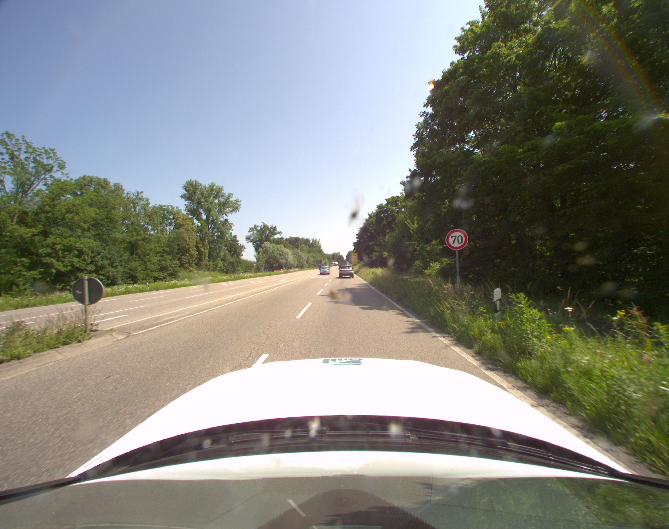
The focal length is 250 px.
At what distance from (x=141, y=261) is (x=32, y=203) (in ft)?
61.9

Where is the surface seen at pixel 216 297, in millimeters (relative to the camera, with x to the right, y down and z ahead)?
(-7039, 1973, 14405)

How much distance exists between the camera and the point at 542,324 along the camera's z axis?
3.87 m

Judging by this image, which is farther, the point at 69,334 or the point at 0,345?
the point at 69,334

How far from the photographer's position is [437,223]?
43.5 feet

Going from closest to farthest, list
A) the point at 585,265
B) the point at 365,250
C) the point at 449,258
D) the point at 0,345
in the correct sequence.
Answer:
the point at 0,345, the point at 585,265, the point at 449,258, the point at 365,250

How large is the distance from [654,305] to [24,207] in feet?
144

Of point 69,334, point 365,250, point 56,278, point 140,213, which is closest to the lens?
point 69,334

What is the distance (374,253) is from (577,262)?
59.7 metres

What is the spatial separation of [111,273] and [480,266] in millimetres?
42047

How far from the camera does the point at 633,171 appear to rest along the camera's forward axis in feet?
20.7

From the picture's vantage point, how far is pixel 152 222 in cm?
3909

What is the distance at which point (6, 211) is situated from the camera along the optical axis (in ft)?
73.5

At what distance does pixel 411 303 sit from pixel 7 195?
36282mm

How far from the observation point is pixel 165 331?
619 centimetres

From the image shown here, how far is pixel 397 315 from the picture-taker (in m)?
7.61

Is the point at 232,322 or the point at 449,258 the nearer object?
the point at 232,322

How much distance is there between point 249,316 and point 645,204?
11031 mm

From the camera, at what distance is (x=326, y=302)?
10659 millimetres

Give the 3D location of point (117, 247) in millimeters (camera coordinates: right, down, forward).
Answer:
(-36024, -2442, 40633)

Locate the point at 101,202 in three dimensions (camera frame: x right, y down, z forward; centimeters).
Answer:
(-3312, -827, 3485)

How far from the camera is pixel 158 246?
42.0 meters

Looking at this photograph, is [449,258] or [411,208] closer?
[411,208]
